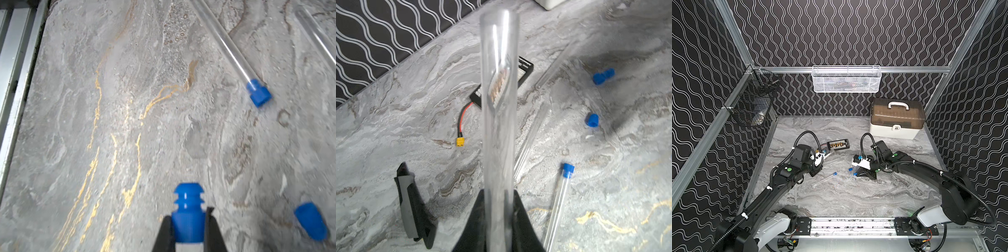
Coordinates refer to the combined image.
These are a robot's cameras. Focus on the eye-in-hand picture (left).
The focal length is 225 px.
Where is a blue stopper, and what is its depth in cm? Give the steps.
Position in the image: (188, 195)
Edge pixels: (172, 213), (205, 213)
Span in pixels = 205 − 172 = 33 px
Real span ≈ 1.3 cm
Distance = focal length × real span ÷ span in pixels = 225 × 1.3 ÷ 33 = 8.9 cm
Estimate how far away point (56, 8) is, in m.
0.26
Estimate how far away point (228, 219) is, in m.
0.17
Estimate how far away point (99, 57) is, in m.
0.23
